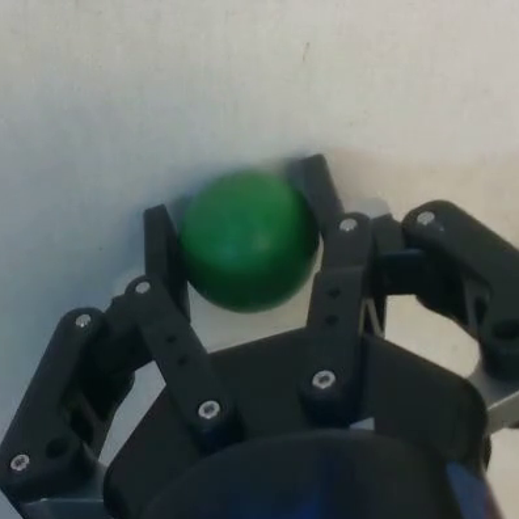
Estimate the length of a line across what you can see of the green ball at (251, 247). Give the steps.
Actual size ≈ 4.4 cm
Opposite edges: (241, 169), (260, 309)
Size in the image = √((260 - 241)² + (309 - 169)²) = 141 px
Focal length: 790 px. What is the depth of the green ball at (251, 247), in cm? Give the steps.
Depth = focal length · actual size / size in the image = 790 · 4.4 / 141 = 24.7 cm
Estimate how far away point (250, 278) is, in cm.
23.4
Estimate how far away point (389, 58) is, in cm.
23.2
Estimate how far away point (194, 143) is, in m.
0.25
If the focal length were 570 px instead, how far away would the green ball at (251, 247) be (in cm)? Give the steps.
Depth = focal length · actual size / size in the image = 570 · 4.4 / 141 = 17.8 cm
